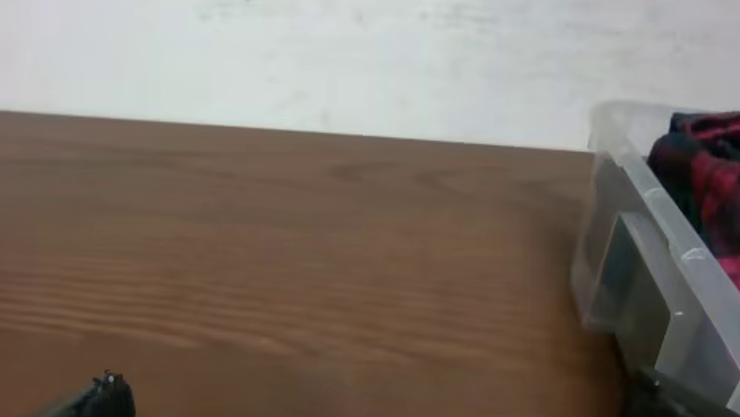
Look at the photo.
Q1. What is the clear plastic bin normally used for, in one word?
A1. Storage

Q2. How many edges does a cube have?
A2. Twelve edges

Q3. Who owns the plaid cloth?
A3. Can't tell from the photo

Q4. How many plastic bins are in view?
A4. There is one plastic bin.

Q5. Depth reading at pixel <406, 324>? Tell me briefly.
A5. Looks like 35.0 centimeters.

